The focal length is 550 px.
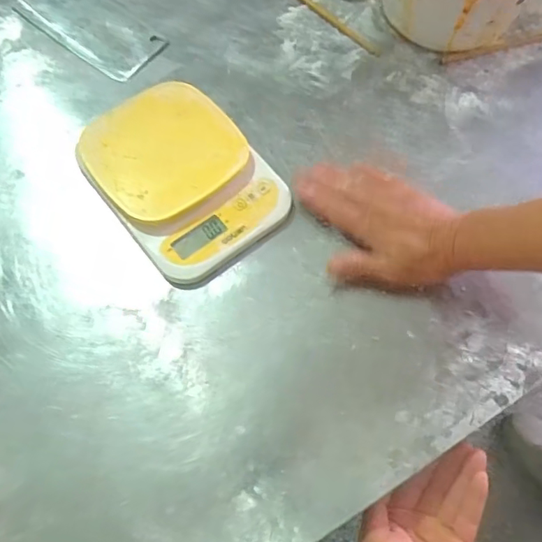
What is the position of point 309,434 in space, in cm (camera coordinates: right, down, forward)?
(3.3, 13.8, 45.9)

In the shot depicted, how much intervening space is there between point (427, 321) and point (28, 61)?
0.52m

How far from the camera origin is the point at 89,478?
0.44 metres

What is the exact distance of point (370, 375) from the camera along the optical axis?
478mm

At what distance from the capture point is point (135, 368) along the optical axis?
474 mm

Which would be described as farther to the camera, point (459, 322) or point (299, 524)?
point (459, 322)

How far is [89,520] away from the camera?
423 mm

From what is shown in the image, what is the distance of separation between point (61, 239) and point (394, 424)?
0.35m

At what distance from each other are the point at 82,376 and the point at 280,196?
0.809 feet

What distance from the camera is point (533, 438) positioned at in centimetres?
113.4

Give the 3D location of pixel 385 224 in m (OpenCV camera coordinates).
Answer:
(0.103, -0.042, 0.492)

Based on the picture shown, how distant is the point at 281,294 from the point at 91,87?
322 millimetres

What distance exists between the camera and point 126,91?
59.7cm

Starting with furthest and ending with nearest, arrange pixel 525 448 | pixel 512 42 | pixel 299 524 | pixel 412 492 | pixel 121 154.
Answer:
pixel 525 448
pixel 512 42
pixel 121 154
pixel 412 492
pixel 299 524

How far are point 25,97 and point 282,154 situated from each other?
0.29m

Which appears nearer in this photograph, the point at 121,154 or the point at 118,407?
the point at 118,407

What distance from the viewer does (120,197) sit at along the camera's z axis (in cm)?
51.7

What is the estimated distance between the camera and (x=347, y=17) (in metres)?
0.65

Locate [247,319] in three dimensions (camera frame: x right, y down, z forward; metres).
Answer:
(-0.021, 0.044, 0.491)

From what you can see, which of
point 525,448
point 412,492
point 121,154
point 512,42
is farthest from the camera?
point 525,448

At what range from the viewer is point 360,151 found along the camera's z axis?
0.57 metres

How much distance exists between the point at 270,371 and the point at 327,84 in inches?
13.03

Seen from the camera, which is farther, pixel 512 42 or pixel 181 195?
pixel 512 42
